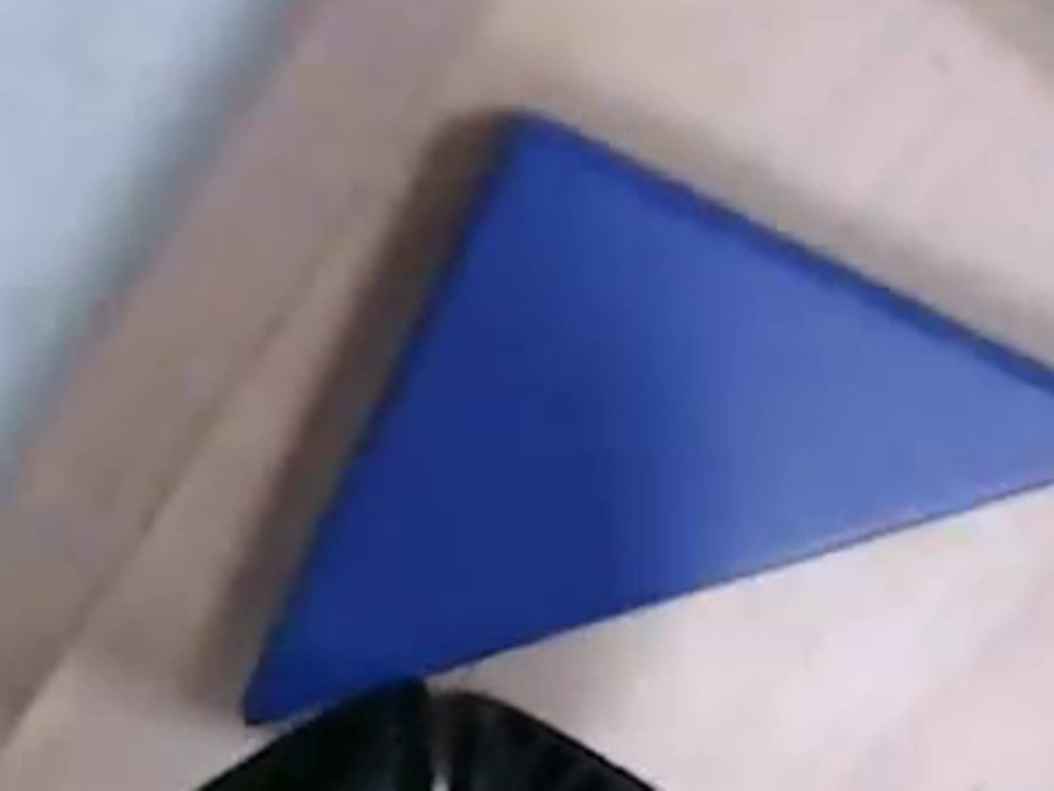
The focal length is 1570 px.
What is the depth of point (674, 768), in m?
0.128
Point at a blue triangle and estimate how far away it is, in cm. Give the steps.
Pixel: (653, 404)
Edges: (562, 126), (704, 587)
Span in the image = √((704 − 562)² + (587 − 126)²) = 482 px
Actual span ≈ 3.5 cm
Depth = focal length × actual span / span in the image = 1570 × 3.5 / 482 = 11.4 cm
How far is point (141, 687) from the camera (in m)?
0.126
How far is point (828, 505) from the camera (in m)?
0.116
